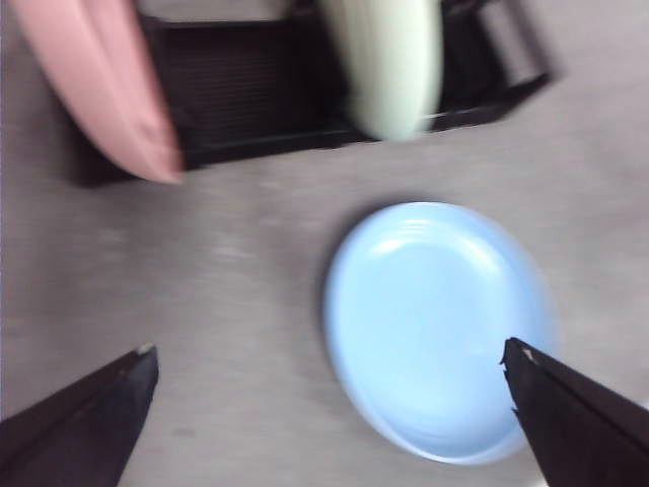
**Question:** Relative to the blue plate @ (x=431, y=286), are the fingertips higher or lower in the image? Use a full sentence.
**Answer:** The fingertips are lower in the image.

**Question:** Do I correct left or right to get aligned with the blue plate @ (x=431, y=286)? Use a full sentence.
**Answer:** The side of the gripper that the blue plate is on is the right.

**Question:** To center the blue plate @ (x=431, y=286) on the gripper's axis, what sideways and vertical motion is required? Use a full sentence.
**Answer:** The alignment correction needed for the blue plate @ (x=431, y=286) in the gripper's own frame is 83 mm to the right and 99 mm down.

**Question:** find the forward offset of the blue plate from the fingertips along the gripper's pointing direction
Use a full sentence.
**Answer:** The forward distance from the fingertips along the gripper's pointing direction to the blue plate is 246 mm.

